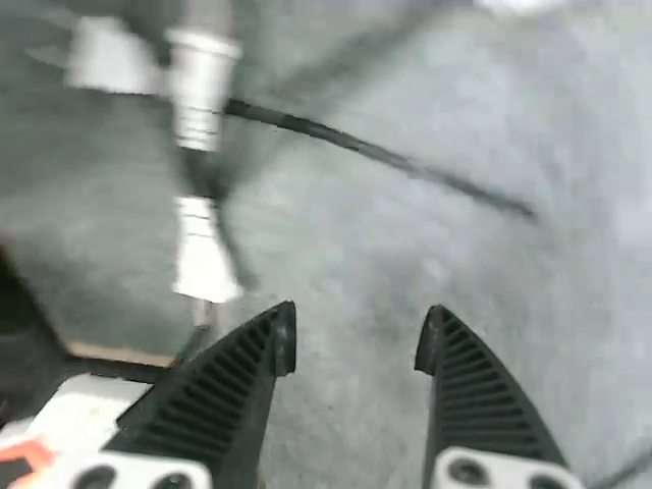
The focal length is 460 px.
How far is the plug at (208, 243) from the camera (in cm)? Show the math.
Actual span ≈ 4.5 cm
Opposite edges: (206, 300), (211, 199)
Span in pixels = √((211 - 206)² + (300 - 199)²) = 101 px
Distance from the camera = focal length · actual span / span in pixels = 460 · 4.5 / 101 = 20.5 cm
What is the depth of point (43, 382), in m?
0.196
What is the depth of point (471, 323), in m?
0.216
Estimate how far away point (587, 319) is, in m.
0.221
